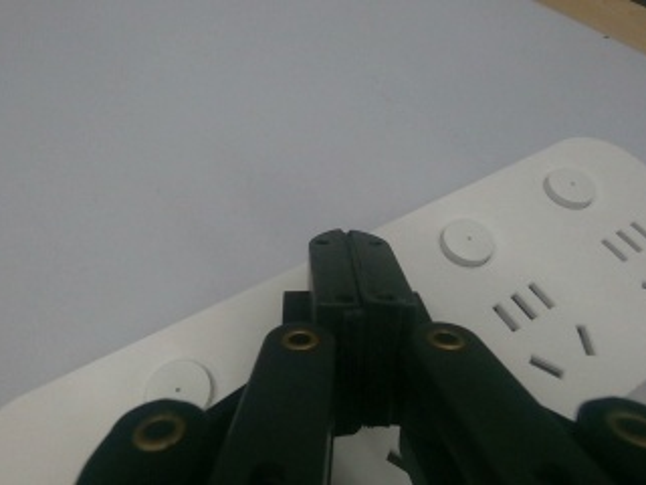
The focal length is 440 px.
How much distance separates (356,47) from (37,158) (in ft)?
0.54

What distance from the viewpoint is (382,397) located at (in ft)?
0.25

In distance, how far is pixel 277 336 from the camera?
2.81 inches

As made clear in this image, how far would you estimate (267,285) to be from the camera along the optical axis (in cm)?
11.2

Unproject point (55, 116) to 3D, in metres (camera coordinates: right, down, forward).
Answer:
(-0.122, -0.057, 0.191)

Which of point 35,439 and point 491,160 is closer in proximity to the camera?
point 35,439

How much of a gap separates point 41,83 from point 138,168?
8.0 centimetres

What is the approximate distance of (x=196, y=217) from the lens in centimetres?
16.6

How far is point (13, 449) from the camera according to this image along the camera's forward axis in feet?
0.29

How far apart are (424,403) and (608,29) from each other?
323 millimetres

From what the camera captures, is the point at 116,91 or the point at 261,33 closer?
the point at 116,91

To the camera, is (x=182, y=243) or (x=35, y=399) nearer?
(x=35, y=399)

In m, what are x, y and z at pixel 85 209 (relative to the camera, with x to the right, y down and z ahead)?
(-0.092, -0.013, 0.164)

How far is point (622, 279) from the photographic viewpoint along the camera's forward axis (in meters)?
0.12

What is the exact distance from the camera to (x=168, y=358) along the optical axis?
10.2 cm

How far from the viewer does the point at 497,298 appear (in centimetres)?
11.8

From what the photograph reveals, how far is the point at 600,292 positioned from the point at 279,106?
0.486ft

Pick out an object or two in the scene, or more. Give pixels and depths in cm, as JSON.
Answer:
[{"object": "power strip", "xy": [576, 294], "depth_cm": 12.1}]
